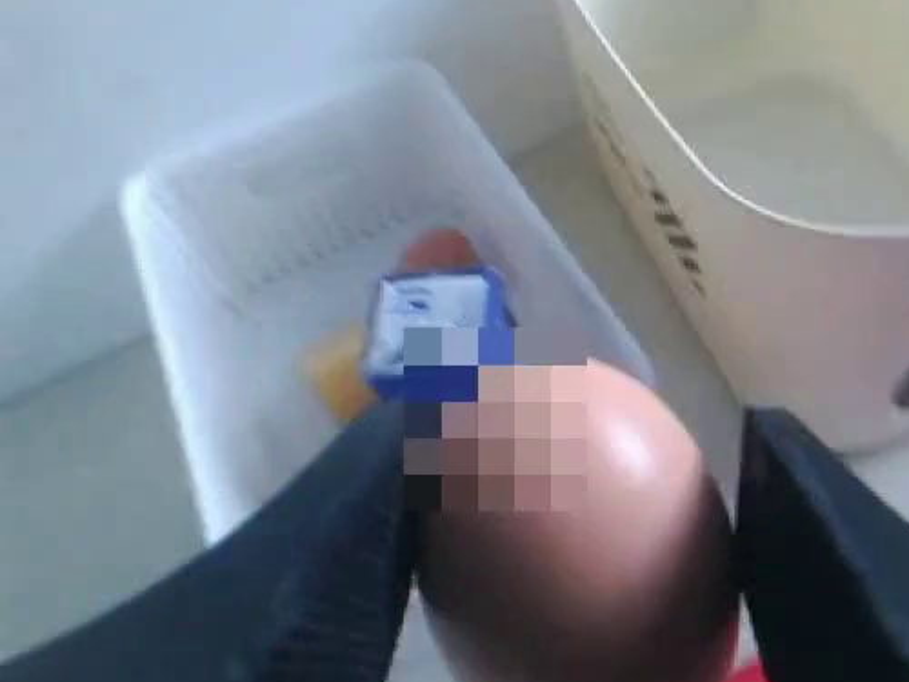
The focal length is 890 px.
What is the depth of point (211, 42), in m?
0.368
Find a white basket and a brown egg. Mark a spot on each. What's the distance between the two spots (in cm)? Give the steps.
White basket: at (869, 71), depth ~ 47.1 cm
Brown egg: at (579, 590), depth ~ 9.6 cm
Difference across the image ~ 19.6 cm
Depth difference = 47.1 - 9.6 = 37.5 cm
Total distance = sqrt(difference across the image**2 + depth difference**2) = sqrt(19.6**2 + 37.5**2) = 42.3 cm
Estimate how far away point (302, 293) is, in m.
0.444
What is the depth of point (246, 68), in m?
0.383
